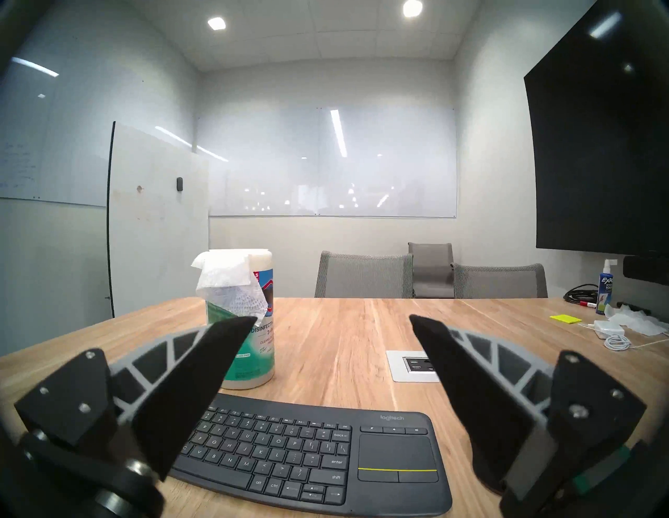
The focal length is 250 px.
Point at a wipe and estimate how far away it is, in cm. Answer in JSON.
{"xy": [228, 284], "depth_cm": 33.8}
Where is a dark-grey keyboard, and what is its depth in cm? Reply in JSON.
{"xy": [265, 452], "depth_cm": 23.3}
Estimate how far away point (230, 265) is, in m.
0.346
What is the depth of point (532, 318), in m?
0.705
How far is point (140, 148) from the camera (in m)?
1.757
